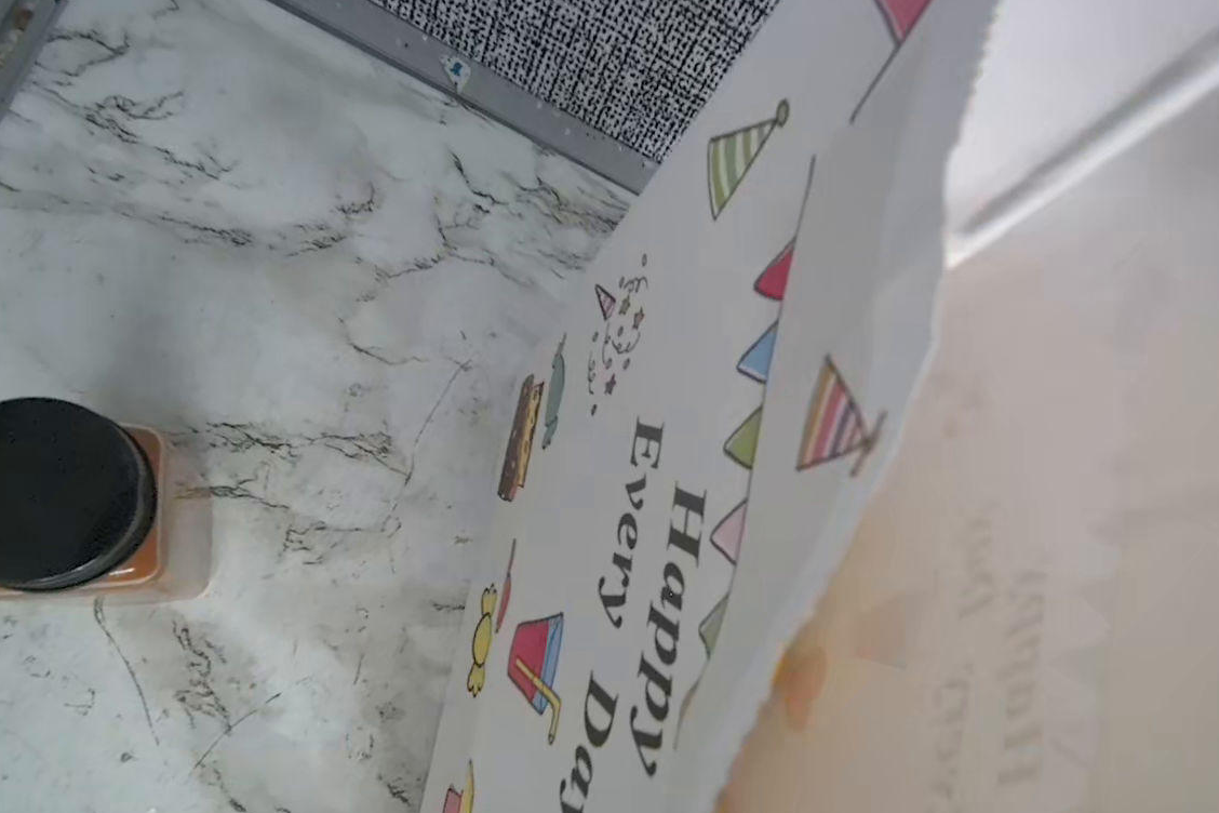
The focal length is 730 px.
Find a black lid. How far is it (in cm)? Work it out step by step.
Pixel: (35, 489)
Opposite edges: (36, 398), (36, 590)
Apparent size = 590 - 398 = 192 px
Physical size ≈ 4.2 cm
Depth = focal length * physical size / apparent size = 730 * 4.2 / 192 = 16.0 cm
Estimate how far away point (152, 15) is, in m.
0.296
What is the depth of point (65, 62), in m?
0.282
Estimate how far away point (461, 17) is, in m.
0.349
